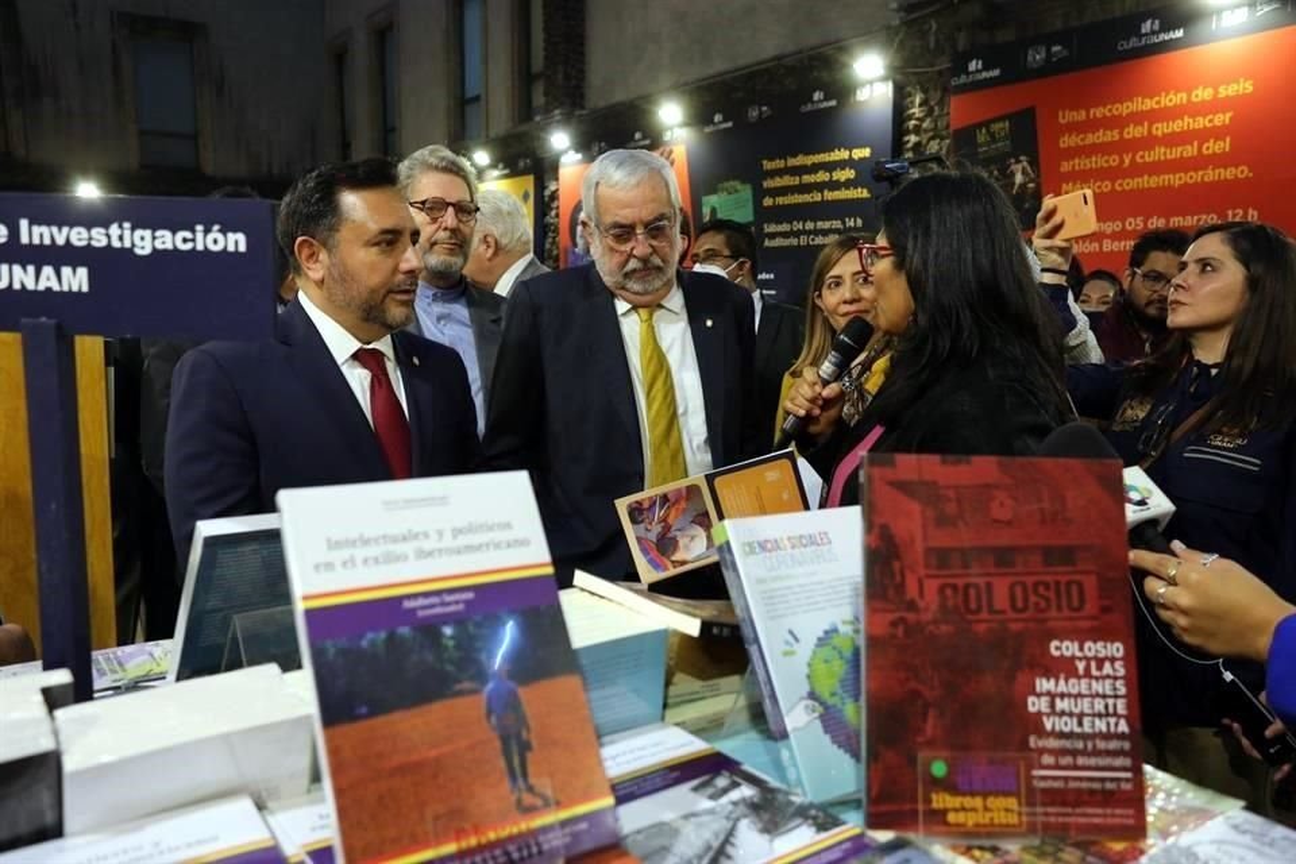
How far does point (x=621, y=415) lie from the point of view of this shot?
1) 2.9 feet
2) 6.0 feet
2
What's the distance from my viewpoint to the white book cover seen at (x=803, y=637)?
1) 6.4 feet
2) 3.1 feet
2
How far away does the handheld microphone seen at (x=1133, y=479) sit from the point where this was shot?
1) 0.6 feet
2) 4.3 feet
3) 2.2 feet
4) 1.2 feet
2
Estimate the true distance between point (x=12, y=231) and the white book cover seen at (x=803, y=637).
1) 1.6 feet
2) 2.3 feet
2
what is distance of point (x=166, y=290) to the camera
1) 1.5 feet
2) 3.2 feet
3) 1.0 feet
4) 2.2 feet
2
